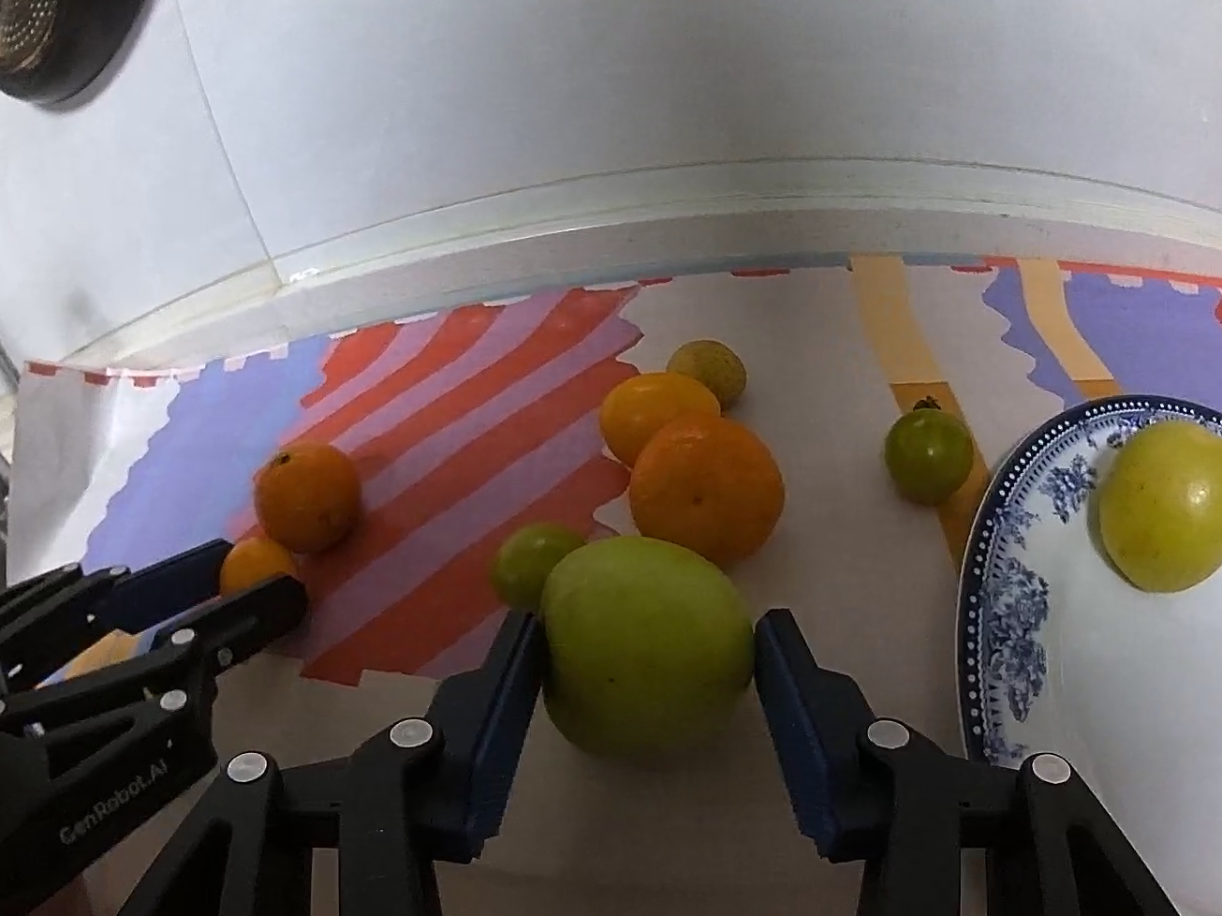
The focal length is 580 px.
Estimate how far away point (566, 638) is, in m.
0.105
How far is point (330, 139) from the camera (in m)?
0.219
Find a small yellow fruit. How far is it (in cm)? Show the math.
Pixel: (710, 362)
Endpoints: (681, 347), (744, 391)
Size in the image = sqrt((744 - 681)^2 + (391 - 347)^2) = 77 px
Physical size ≈ 2.7 cm
Distance from the camera = focal length * physical size / size in the image = 580 * 2.7 / 77 = 20.3 cm
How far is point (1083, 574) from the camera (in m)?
0.129
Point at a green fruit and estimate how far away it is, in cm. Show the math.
Pixel: (647, 628)
Endpoints: (549, 649), (752, 649)
Size in the image = 752 - 549 = 203 px
Physical size ≈ 3.9 cm
Distance from the camera = focal length * physical size / size in the image = 580 * 3.9 / 203 = 11.1 cm
